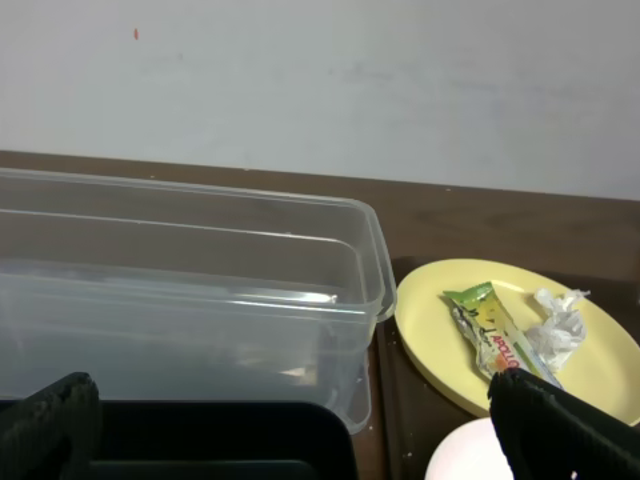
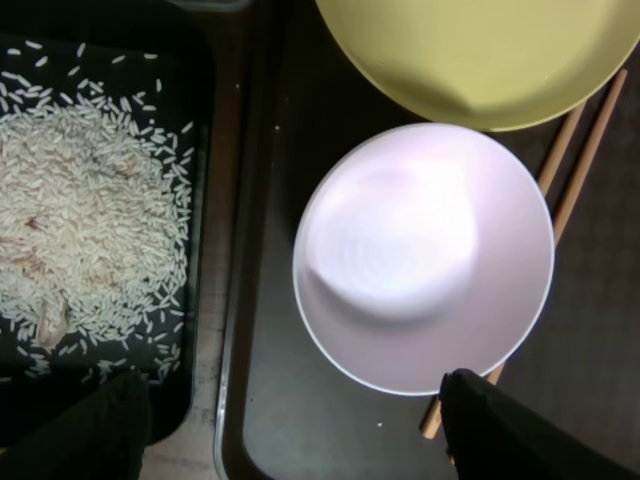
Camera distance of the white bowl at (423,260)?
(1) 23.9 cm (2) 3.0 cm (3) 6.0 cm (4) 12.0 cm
1
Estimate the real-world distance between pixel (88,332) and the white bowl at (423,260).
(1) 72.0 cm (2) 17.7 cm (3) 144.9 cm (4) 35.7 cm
2
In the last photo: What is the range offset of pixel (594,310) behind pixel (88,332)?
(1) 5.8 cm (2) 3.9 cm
1
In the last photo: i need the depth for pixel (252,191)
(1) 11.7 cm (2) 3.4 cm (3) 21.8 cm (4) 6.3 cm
3
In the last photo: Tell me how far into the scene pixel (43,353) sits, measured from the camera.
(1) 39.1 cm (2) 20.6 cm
2
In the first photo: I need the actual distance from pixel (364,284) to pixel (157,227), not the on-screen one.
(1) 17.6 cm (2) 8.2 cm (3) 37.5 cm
1
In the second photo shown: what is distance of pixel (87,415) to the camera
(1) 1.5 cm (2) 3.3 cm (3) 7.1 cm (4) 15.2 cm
3
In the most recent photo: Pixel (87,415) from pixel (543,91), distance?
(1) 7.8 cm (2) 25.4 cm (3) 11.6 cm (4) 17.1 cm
2
